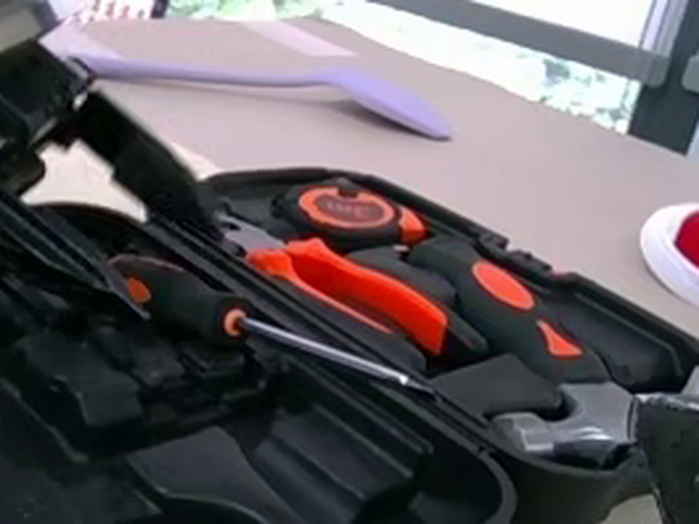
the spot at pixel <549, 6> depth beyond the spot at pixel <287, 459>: 0.637 m
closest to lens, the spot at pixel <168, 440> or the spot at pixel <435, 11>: the spot at pixel <168, 440>
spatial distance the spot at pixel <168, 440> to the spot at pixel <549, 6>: 0.728 m
